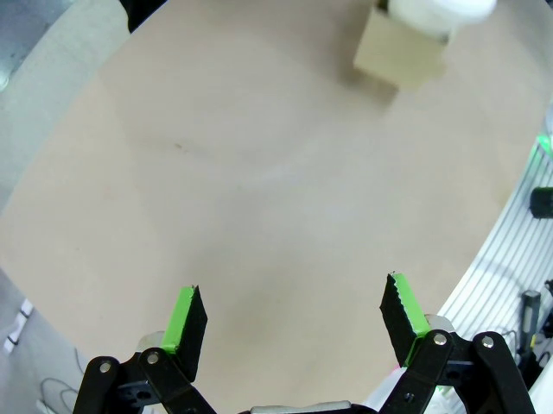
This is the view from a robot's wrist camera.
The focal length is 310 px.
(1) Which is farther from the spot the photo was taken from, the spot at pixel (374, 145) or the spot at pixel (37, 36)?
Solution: The spot at pixel (37, 36).
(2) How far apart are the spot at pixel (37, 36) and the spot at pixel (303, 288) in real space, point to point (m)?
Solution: 1.794 metres.
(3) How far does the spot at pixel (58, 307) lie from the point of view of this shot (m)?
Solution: 0.358 metres.
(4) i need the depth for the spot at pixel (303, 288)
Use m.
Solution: 0.390 metres.
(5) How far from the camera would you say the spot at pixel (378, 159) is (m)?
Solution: 0.398 metres.
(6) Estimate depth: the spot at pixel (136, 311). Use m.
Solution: 0.370 metres.
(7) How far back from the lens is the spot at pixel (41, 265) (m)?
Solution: 0.355 metres.
